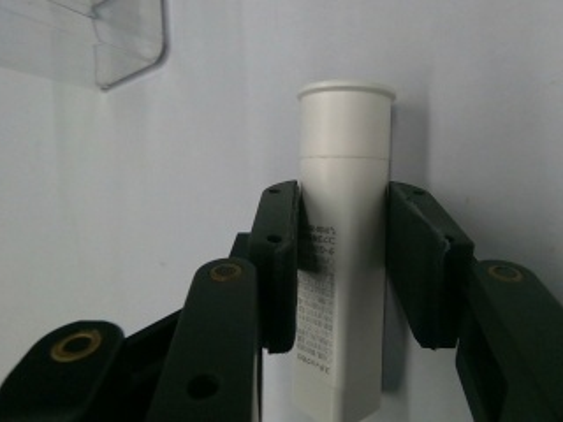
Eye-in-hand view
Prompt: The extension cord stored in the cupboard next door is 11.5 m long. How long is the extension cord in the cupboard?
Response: The extension cord is 11.5 m long.

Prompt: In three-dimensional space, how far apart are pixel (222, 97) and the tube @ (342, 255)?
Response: About 91mm.

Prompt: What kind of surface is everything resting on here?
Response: A plain, pale surface

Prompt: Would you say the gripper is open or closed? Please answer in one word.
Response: Closed

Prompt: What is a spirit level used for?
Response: Checking if something is level

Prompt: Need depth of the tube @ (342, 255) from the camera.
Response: About 92mm.

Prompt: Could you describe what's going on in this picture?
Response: Two dark gripper fingers are on either side of a white tube-shaped object with small printed text on its side. Part of a clear plastic container shows in the top left corner.

